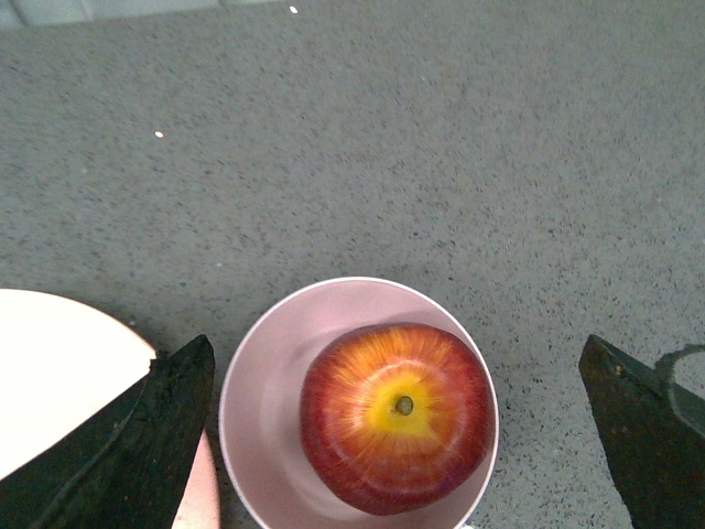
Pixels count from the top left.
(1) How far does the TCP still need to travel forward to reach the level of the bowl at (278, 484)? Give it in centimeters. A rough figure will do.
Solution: 5 cm
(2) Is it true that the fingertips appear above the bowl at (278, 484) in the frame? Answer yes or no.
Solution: yes
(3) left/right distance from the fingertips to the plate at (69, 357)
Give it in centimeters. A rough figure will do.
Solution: 16 cm left
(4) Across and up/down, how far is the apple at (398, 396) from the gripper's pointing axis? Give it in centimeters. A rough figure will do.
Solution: 1 cm right, then 7 cm down
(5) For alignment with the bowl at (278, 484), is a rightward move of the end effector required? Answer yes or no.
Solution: no
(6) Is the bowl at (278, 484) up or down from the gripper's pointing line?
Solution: down
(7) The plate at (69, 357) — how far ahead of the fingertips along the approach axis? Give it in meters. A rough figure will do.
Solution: 0.10 m
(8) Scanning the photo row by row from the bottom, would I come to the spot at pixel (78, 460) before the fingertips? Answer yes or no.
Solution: yes
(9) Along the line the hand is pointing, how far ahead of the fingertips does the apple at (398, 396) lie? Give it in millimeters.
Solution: 51 mm
